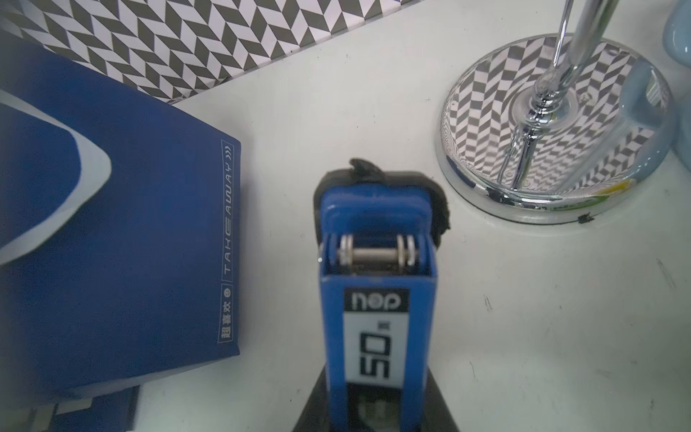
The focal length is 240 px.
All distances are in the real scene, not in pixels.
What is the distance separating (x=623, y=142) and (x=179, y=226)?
1.037ft

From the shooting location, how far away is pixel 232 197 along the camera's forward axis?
0.790ft

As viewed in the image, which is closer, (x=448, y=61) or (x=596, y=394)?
(x=596, y=394)

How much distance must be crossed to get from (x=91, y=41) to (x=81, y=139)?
311 mm

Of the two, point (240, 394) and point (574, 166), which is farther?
point (240, 394)

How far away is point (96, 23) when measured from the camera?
1.004 ft

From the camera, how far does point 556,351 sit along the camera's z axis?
145 millimetres

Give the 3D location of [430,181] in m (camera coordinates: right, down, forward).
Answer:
(0.017, -0.009, 0.058)

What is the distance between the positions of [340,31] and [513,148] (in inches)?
10.64

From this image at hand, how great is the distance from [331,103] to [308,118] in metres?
0.031

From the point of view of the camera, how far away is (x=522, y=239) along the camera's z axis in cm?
17.0

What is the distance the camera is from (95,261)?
0.143 meters

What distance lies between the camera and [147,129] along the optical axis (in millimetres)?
186

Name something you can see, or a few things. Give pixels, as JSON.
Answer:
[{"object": "blue stapler", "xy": [377, 298]}]

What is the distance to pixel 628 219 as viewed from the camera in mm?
156

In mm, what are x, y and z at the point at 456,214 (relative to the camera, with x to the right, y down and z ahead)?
(78, -7, 190)

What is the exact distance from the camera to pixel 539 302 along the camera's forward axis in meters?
0.156

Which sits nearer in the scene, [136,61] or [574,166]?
[574,166]
